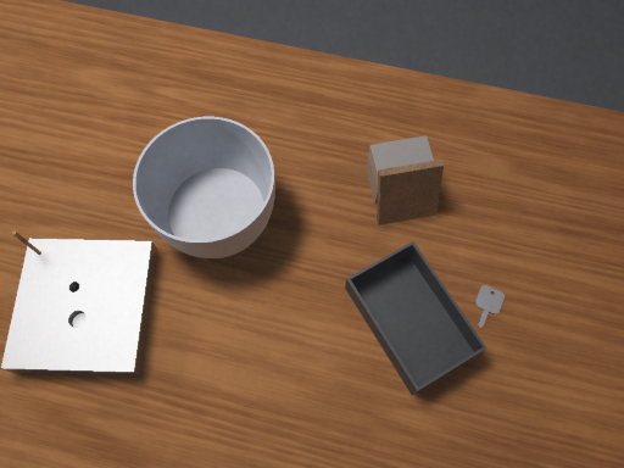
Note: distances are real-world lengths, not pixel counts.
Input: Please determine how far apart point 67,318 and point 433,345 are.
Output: 37.0 cm
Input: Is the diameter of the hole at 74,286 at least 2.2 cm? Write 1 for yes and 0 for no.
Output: 0
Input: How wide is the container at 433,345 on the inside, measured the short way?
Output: 7.5 cm
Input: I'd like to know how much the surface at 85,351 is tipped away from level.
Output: 0 deg
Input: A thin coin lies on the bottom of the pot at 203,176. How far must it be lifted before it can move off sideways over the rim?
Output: 8.2 cm
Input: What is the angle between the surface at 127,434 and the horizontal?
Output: 0 deg
